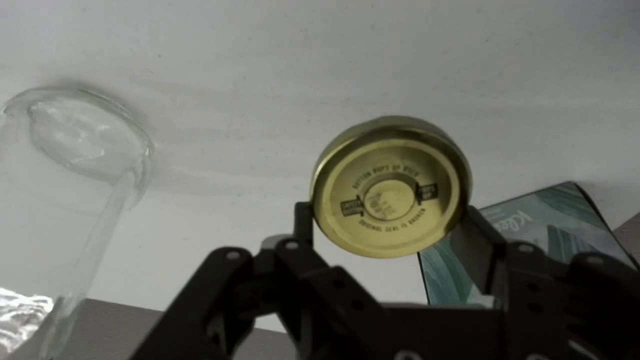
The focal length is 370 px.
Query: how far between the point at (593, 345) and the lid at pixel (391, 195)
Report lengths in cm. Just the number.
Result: 8
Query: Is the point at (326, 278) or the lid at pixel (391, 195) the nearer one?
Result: point at (326, 278)
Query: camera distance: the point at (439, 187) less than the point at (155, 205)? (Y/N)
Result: Y
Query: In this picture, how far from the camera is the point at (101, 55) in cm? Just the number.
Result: 20
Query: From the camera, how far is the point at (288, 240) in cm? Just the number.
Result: 12
